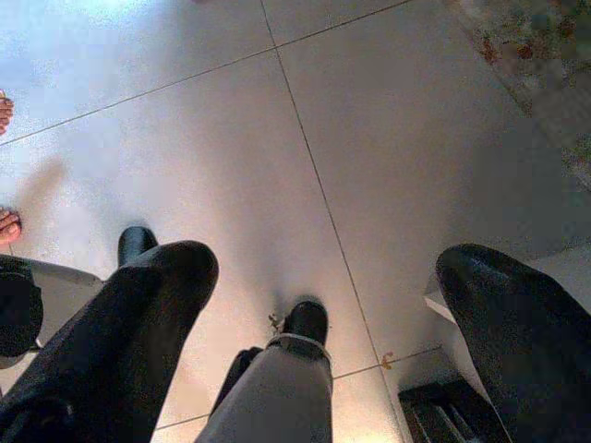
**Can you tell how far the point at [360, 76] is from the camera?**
63.4 cm

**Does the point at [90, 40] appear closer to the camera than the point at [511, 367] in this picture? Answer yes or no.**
no

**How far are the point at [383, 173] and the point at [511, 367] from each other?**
56.4 cm

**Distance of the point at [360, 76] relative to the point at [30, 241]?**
65.4 cm

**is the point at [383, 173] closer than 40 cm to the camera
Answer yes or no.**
no

